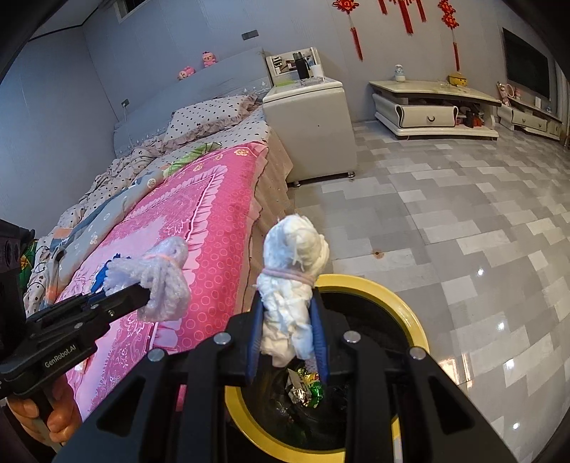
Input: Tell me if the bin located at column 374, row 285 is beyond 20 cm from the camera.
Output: yes
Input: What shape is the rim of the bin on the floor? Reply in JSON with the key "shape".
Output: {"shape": "round"}
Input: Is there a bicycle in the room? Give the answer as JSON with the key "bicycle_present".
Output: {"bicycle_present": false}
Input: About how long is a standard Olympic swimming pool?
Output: 50 metres
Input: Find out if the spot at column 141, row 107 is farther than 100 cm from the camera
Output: yes
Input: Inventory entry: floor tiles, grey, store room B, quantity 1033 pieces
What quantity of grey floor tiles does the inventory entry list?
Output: The entry lists 1033 pieces.
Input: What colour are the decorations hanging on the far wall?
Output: The hanging decorations are red.
